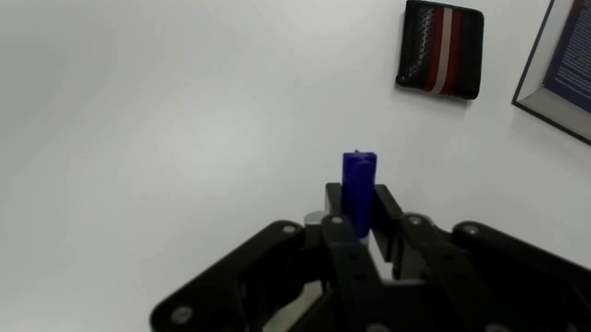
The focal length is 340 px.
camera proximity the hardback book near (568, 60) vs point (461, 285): Point (461, 285)
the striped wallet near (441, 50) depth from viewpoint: 36 cm
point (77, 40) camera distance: 34 cm
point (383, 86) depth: 38 cm
